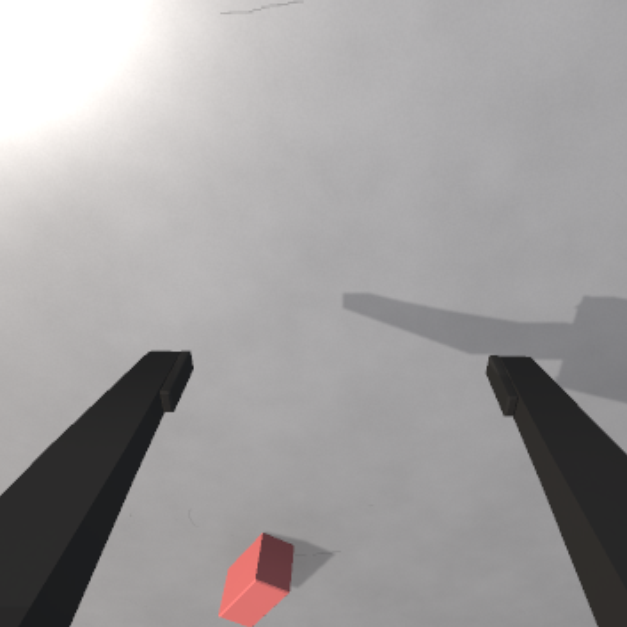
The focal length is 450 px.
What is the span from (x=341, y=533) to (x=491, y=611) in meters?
0.108

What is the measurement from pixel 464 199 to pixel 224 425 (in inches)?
5.30

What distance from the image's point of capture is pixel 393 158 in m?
0.135

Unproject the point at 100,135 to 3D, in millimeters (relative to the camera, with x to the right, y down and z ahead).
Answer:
(-66, -55, 137)

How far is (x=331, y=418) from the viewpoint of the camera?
7.71 inches

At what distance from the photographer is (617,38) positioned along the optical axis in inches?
4.42

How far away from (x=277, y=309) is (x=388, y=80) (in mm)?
88

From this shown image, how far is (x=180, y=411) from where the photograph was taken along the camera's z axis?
0.198m

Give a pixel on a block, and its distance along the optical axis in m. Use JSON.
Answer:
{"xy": [258, 581], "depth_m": 0.220}

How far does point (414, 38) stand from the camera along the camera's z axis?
0.116 m

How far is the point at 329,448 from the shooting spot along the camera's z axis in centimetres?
20.6

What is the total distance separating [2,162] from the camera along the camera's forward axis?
144mm

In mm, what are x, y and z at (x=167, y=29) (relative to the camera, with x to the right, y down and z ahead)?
(-41, -80, 119)

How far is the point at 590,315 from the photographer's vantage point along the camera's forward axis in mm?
162
